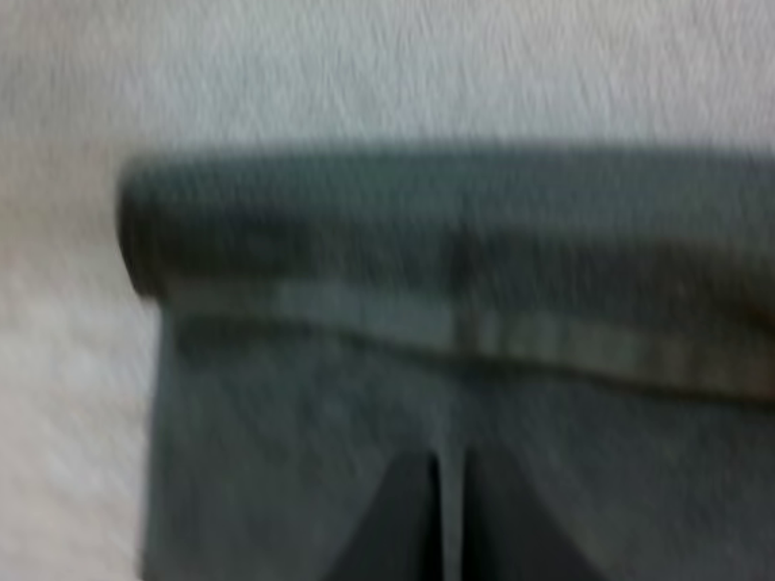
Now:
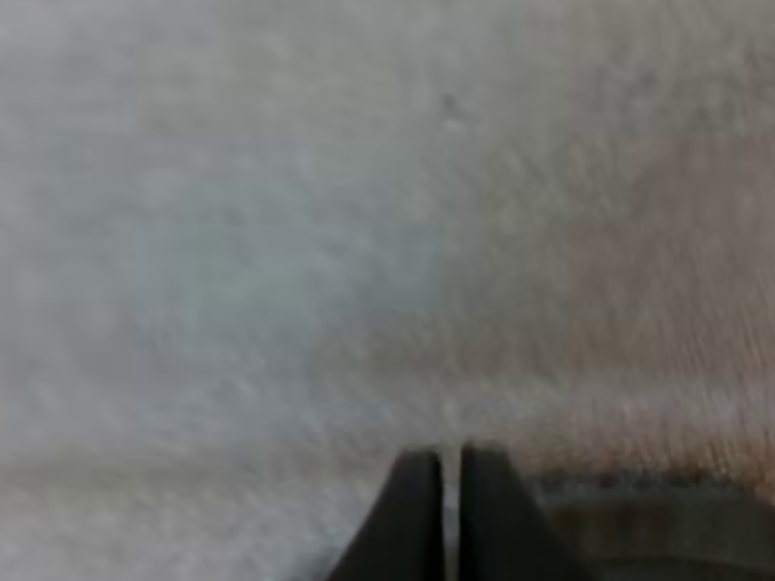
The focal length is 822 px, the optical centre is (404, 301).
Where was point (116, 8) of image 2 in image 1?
out of view
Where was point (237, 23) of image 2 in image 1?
out of view
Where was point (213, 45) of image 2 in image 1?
out of view
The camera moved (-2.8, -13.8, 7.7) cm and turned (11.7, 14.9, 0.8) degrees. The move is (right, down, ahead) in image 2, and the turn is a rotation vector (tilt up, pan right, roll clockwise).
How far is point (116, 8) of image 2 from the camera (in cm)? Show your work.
Same point in image 1: out of view, so can't triangulate
Depth: about 28.8 cm
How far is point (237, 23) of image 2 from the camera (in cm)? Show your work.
Same point in image 1: out of view, so can't triangulate
Depth: about 27.5 cm
